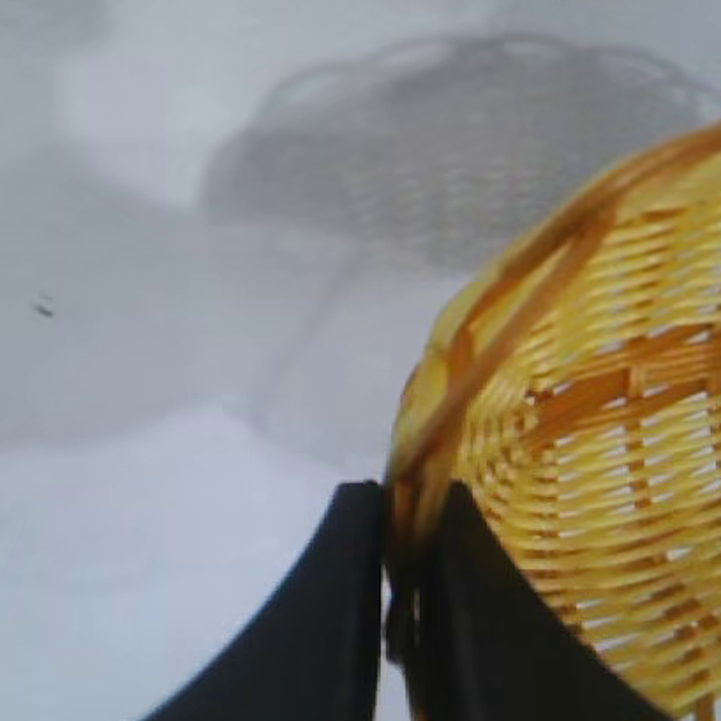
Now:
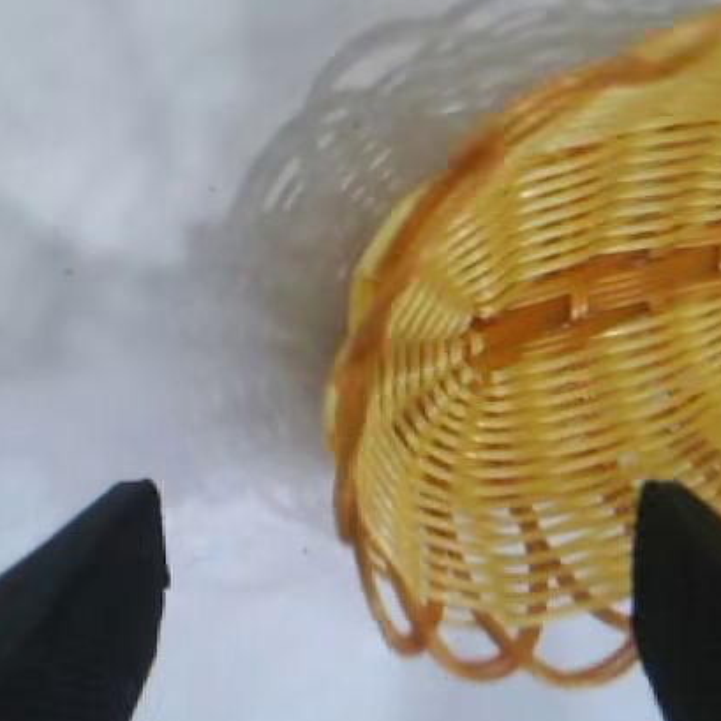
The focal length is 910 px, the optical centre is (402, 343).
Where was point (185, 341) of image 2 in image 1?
[316, 391]
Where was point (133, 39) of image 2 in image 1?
[258, 217]
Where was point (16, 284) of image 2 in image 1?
[210, 371]
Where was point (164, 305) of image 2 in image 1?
[300, 371]
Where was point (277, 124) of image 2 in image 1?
[355, 247]
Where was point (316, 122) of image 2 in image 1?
[380, 241]
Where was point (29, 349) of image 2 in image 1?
[222, 408]
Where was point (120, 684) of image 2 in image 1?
on the gripper
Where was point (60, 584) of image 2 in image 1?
on the gripper
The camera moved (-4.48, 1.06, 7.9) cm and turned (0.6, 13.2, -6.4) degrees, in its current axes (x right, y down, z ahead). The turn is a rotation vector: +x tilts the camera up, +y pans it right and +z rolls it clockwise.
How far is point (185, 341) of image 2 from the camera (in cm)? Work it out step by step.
In image 1: (316, 391)
Lens distortion: small
With the camera's turn undone = (316, 391) rotated by (-0.6, -13.2, 6.4) degrees = (90, 381)
Parallax in x = 90 - 185 = -95 px
Pixels from centre = 90 - 402 = -312 px
Depth = (focal length · move right - pixels from centre · move ahead) / parallax = (910 · (-4.48) - (-312) · 7.9) / (-95) = (-4076.8 - (-2464.8)) / (-95) = -1612 / (-95) = 17.0 cm
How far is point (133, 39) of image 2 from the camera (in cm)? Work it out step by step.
In image 1: (258, 217)
Lens distortion: small
With the camera's turn undone = (258, 217) rotated by (-0.6, -13.2, 6.4) degrees = (48, 190)
Parallax in y = 190 - 39 = 151 px
Pixels from centre = 190 - 343 = -153 px
Depth = (focal length · move down - pixels from centre · move ahead) / parallax = (910 · 1.06 - (-153) · 7.9) / 151 = (964.6 - (-1208.7)) / 151 = 2173.3 / 151 = 14.4 cm
